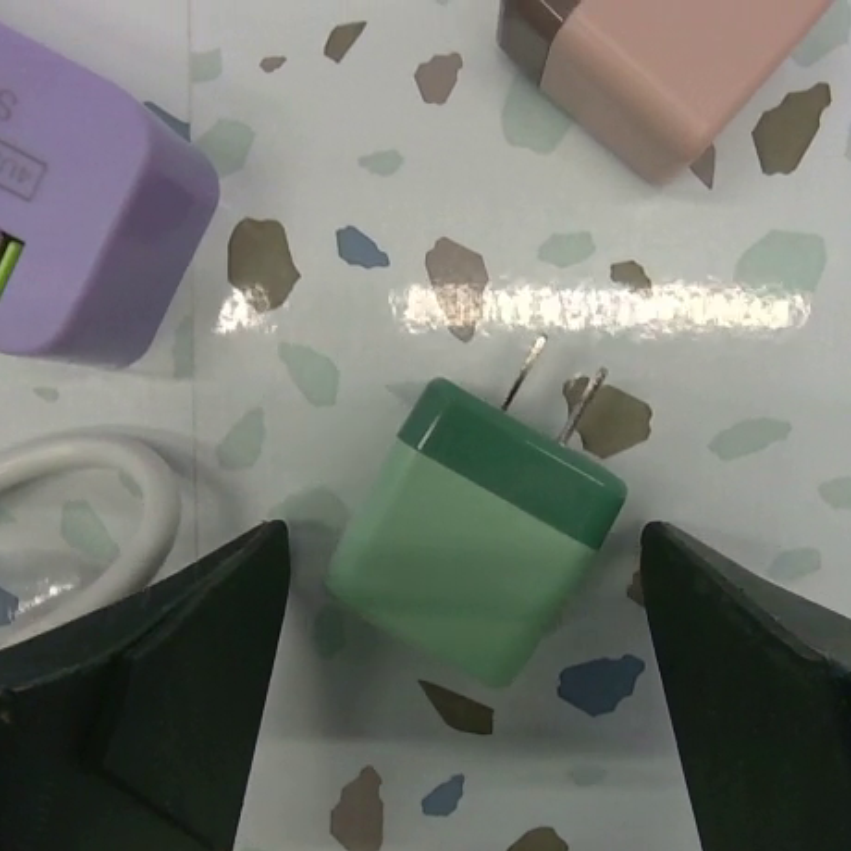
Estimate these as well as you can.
<question>If a vertical crop line were drawn between the teal plug and the purple power strip, which side, right or left, should you keep to retain the purple power strip?</question>
<answer>left</answer>
<question>With pixel x growing to the right, is the gripper's x-coordinate larger or smaller than the purple power strip's in the camera image?</question>
<answer>larger</answer>
